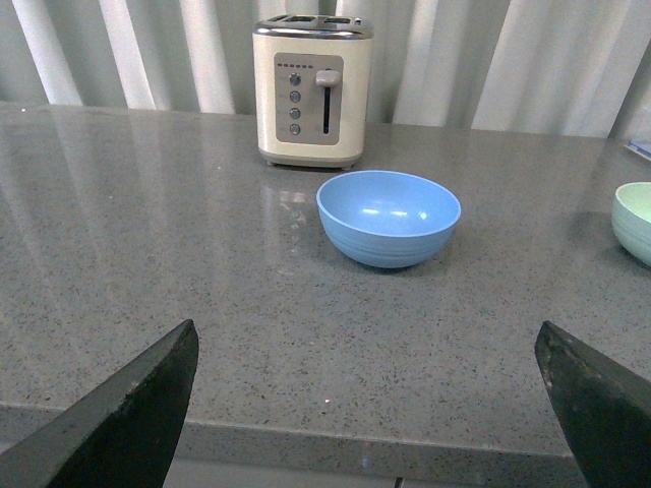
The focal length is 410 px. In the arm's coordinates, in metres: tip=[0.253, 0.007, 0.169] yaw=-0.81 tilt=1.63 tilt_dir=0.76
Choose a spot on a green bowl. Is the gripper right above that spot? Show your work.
Green bowl: pixel (632, 233)
Going straight down, the gripper lands: below the picture
Offset right in the picture ≈ 0.291 m
Offset up in the picture ≈ 0.270 m
Picture right, in the arm's axes = (cos(yaw), sin(yaw)) = (cos(-0.81), sin(-0.81)) = (0.689, -0.724)
Picture up, in the arm's axes = (-sin(yaw), cos(yaw)) = (0.724, 0.689)
Move = offset right · picture right + offset up · picture up = 0.291 · (0.689, -0.724) + 0.270 · (0.724, 0.689) = (0.396, -0.025) m
Target = tip + move = (0.253, 0.007) + (0.396, -0.025) = (0.649, -0.018) m
Distance to move = √(0.396² + (-0.025)²) = 0.397 m
Lined up (within 0.02 m)? 0.397 ≥ 0.02, so no
